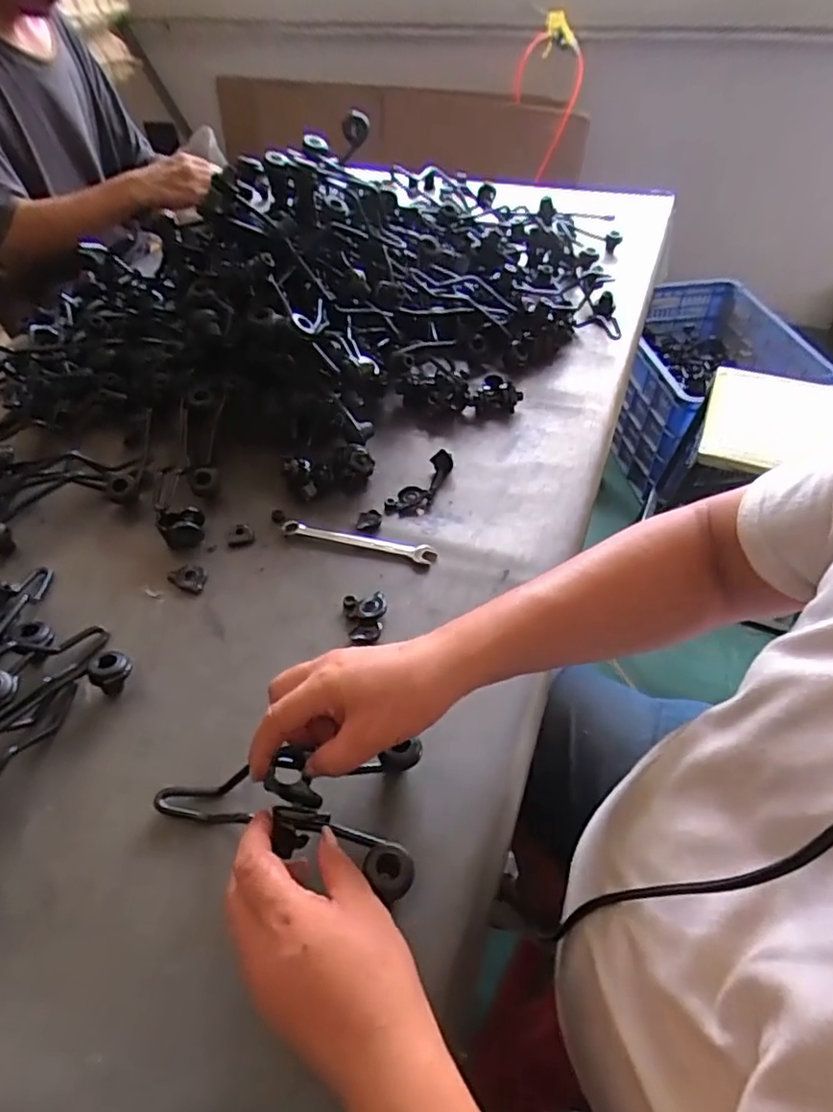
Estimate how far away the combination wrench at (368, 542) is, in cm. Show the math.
Edge pixels: (280, 528), (437, 558)
Physical size across the view ≈ 16.9 cm
Apparent size = sqrt((437 - 280)^2 + (558 - 528)^2) = 160 px
Focal length ≈ 610 px
Distance from the camera = focal length * physical size / apparent size = 610 * 16.9 / 160 = 64.4 cm
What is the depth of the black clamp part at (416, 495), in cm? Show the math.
Edge pixels: (386, 515), (451, 454)
Physical size across the view ≈ 10.1 cm
Apparent size = sqrt((451 - 386)^2 + (515 - 454)^2) = 89 px
Distance from the camera = focal length * physical size / apparent size = 610 * 10.1 / 89 = 69.2 cm
